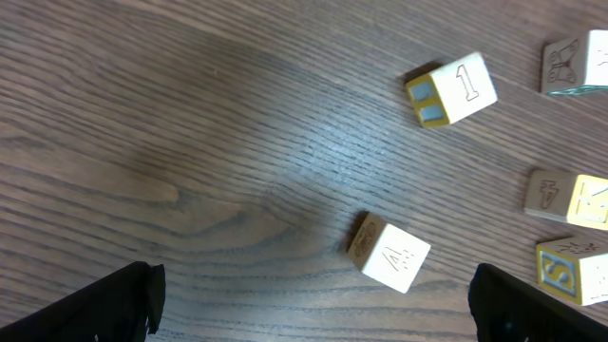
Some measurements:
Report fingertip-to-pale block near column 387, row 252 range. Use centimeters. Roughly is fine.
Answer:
About 8 centimeters.
